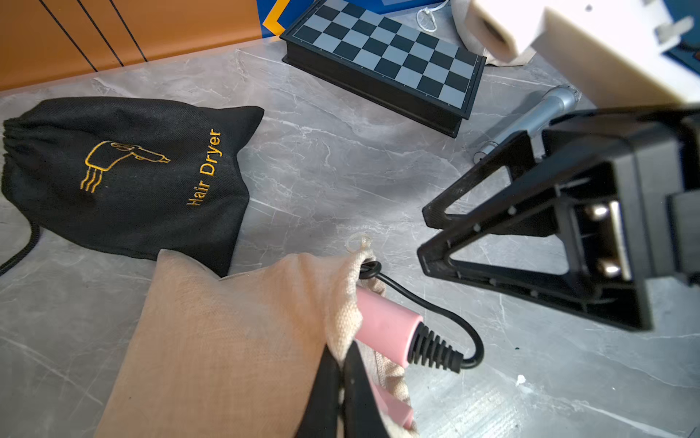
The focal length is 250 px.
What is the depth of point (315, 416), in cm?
6.1
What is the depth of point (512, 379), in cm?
25.7
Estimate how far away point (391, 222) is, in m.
0.317
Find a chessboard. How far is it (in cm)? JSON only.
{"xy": [343, 41], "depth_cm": 40.2}
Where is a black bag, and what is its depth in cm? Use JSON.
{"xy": [122, 172], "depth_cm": 22.2}
